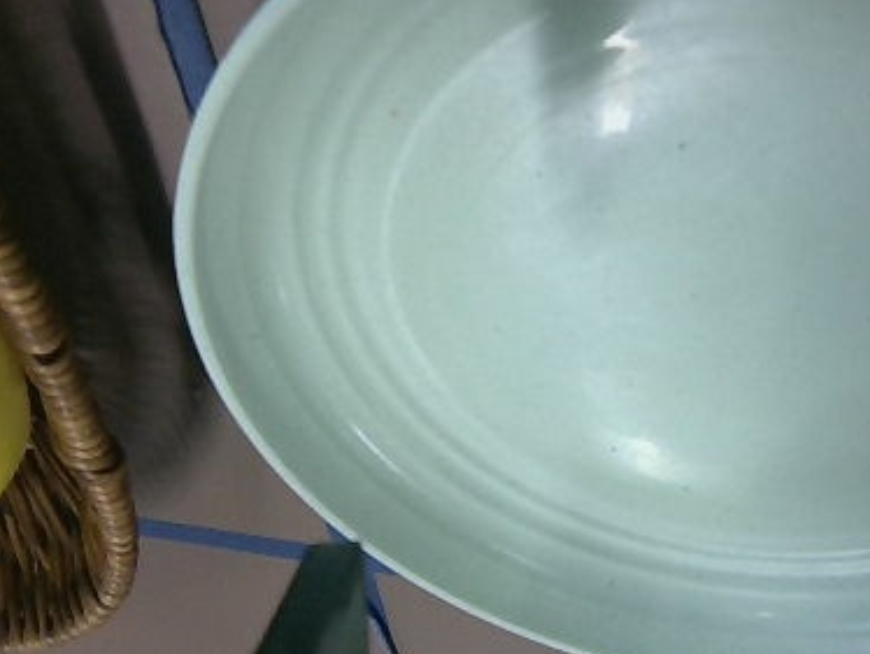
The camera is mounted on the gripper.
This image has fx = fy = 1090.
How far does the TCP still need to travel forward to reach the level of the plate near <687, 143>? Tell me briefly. 2.7 centimetres forward.
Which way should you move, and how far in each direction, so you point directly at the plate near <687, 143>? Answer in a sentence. Translate 0.8 centimetres right and 6.1 centimetres up.
